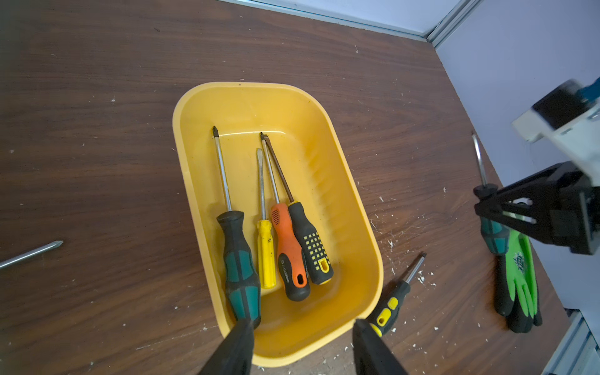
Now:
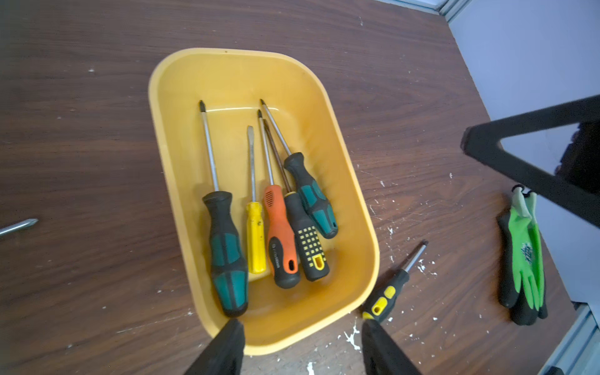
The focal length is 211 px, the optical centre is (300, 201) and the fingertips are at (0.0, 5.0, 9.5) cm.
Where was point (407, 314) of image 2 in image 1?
[409, 324]
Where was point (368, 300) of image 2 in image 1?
[373, 312]
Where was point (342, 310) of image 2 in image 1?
[351, 321]
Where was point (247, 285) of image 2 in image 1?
[260, 300]
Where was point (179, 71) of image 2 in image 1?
[198, 102]
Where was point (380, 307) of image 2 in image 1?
[384, 318]
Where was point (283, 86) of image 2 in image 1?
[290, 113]
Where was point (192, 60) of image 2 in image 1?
[210, 92]
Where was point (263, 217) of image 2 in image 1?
[273, 234]
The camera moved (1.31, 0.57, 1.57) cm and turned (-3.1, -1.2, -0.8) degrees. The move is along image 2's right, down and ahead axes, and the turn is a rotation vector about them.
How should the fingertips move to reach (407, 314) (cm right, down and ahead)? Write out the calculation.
In image 1: (409, 324)
Lens distortion: small
Corrected for the turn = (409, 324) rotated by (3.1, 1.2, 0.8) degrees = (410, 312)
Disparity in x = 410 - 407 = 3 px, too small to triangulate
Depth ~ 28.2 cm
Right of the camera ~ 14.3 cm
Down from the camera ~ 14.1 cm
Offset = (right, down, depth) - fingertips = (14.3, 14.1, 28.2) - (0.0, 5.0, 9.5) = (14.3, 9.1, 18.7) cm
Between the fingers? no
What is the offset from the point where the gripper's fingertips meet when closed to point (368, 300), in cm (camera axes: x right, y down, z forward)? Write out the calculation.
In image 1: (373, 312)
Lens distortion: small
Corrected for the turn = (373, 312) rotated by (3.1, 1.2, 0.8) degrees = (375, 300)
Disparity in x = 375 - 368 = 7 px, too small to triangulate
Depth ~ 25.8 cm
Right of the camera ~ 8.3 cm
Down from the camera ~ 11.3 cm
Offset = (right, down, depth) - fingertips = (8.3, 11.3, 25.8) - (0.0, 5.0, 9.5) = (8.3, 6.3, 16.3) cm
Between the fingers? no
